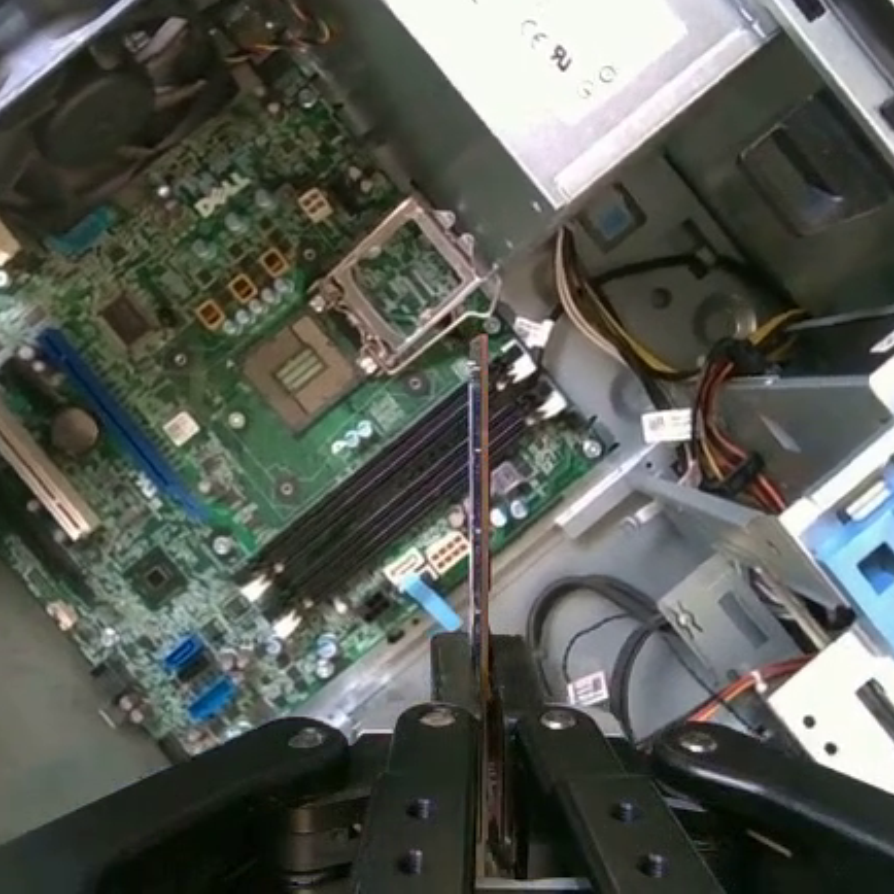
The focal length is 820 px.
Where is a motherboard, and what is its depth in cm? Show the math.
Pixel: (196, 415)
Opposite edges: (30, 588), (471, 253)
Apparent size = √((471 - 30)² + (588 - 253)²) = 554 px
True size ≈ 24.7 cm
Depth = focal length × true size / apparent size = 820 × 24.7 / 554 = 36.6 cm
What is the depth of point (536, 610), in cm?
37.8
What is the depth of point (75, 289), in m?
0.364
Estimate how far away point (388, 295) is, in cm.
36.7
